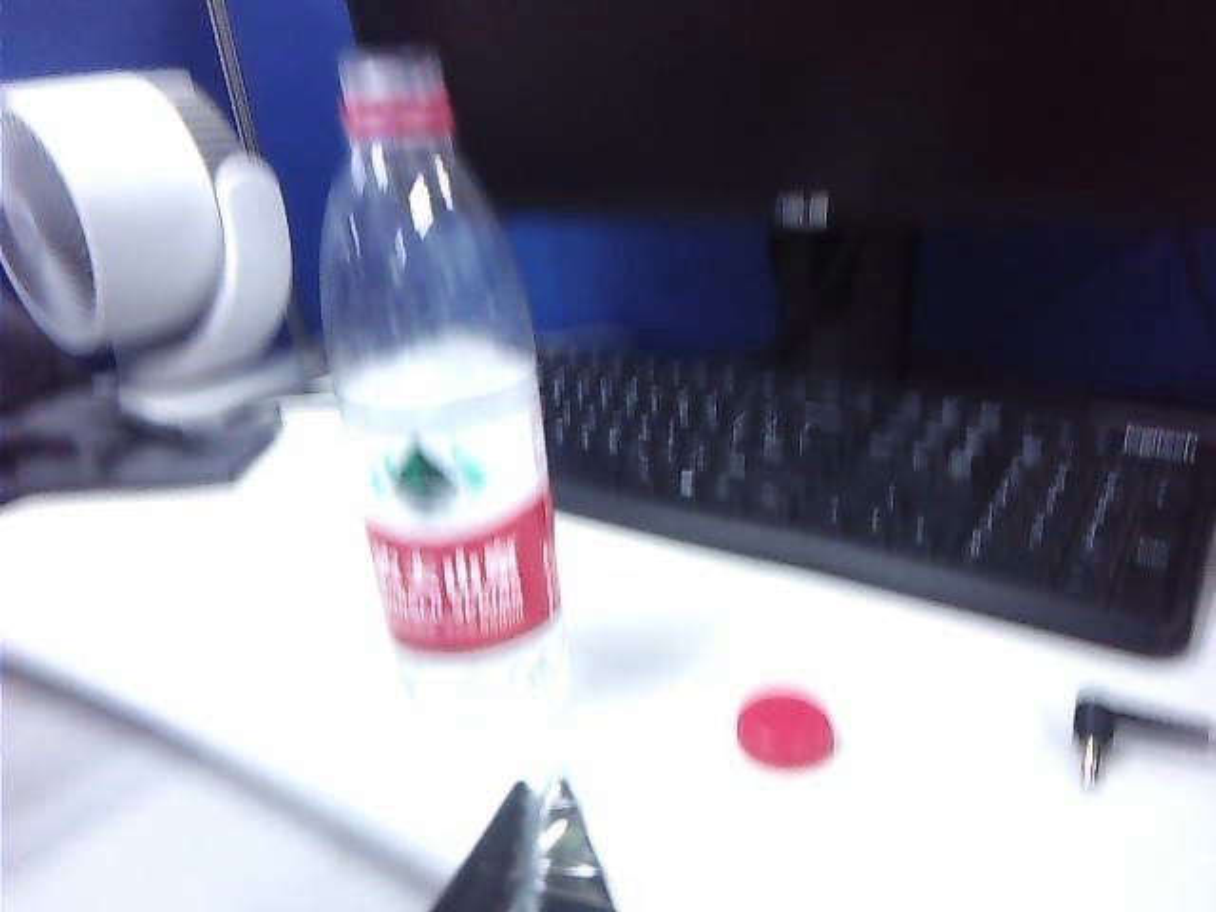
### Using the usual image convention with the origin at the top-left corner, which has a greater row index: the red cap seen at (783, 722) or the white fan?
the red cap

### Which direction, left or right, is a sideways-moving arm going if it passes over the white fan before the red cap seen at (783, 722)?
right

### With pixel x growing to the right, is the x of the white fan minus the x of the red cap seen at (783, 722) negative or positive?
negative

